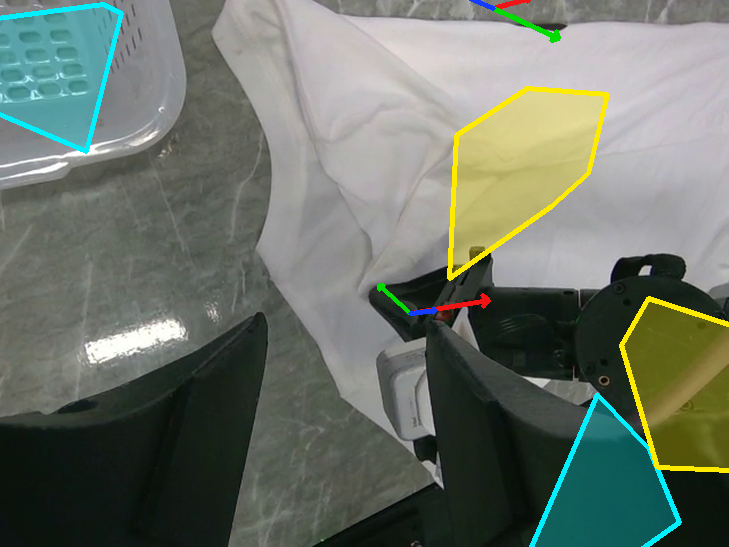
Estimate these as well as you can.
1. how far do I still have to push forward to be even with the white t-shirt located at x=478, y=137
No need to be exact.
28 cm.
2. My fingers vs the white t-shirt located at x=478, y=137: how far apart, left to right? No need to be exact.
Right: 11 cm.
